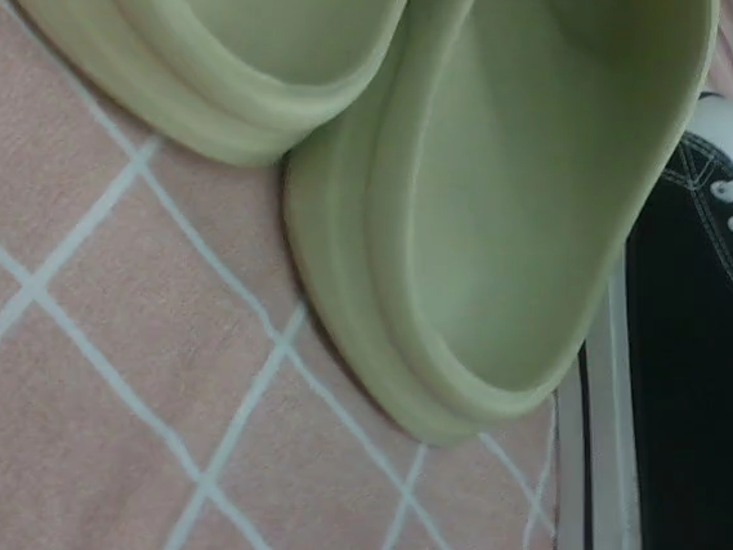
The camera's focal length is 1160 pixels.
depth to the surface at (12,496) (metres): 0.19
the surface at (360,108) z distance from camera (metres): 0.26
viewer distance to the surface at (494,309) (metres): 0.28
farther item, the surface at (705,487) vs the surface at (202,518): surface at (705,487)
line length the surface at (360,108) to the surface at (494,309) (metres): 0.06
